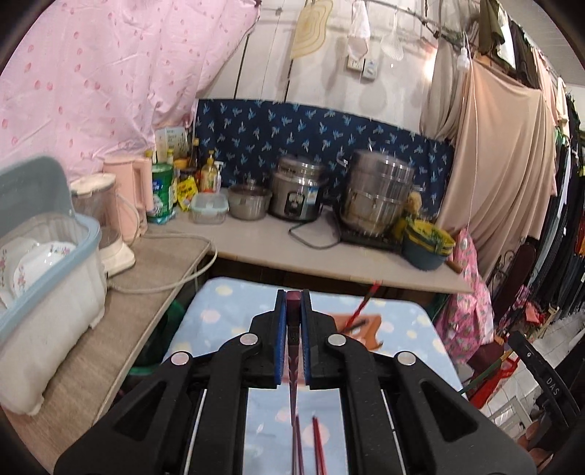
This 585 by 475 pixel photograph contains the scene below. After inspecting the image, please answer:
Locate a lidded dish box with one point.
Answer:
[44, 278]

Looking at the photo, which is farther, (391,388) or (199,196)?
(199,196)

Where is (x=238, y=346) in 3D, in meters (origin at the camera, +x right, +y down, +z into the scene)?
(-0.020, 0.040, 0.074)

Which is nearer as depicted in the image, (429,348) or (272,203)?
(429,348)

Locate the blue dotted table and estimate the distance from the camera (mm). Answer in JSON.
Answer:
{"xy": [226, 311], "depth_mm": 508}

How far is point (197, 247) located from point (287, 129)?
0.758 m

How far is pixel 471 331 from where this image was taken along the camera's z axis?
777 mm

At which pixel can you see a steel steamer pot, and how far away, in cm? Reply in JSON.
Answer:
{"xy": [376, 197], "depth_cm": 79.0}

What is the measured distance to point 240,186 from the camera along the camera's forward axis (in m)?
0.905

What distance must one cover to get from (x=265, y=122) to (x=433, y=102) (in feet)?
3.210

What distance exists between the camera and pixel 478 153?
85.1 centimetres

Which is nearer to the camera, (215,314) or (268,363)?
(268,363)

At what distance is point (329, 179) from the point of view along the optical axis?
1.160m

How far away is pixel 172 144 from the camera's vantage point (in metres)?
0.905

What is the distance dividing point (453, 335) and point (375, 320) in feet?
2.678

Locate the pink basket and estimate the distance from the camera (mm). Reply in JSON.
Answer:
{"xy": [361, 325], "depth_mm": 385}

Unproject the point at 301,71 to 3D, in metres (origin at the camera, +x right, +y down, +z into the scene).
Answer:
(0.046, -0.909, 0.987)

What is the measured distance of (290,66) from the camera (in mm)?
976

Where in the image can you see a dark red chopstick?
(293, 387)

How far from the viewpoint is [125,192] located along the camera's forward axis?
48.9 cm

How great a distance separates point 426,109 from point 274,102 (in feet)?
2.920

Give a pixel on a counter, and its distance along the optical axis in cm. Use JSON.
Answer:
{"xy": [256, 245], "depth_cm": 74.8}

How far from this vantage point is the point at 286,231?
2.897 ft
